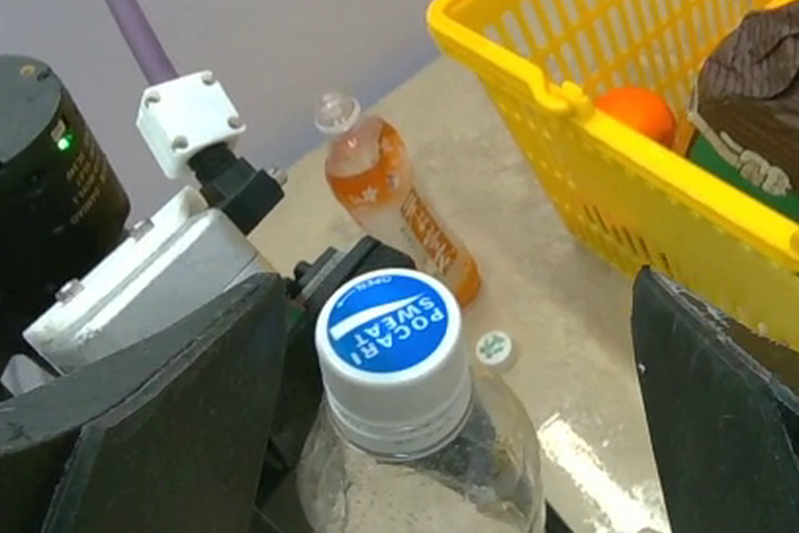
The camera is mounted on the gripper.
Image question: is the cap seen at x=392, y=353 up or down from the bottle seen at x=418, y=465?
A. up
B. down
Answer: A
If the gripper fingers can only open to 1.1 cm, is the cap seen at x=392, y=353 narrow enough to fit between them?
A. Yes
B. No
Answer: B
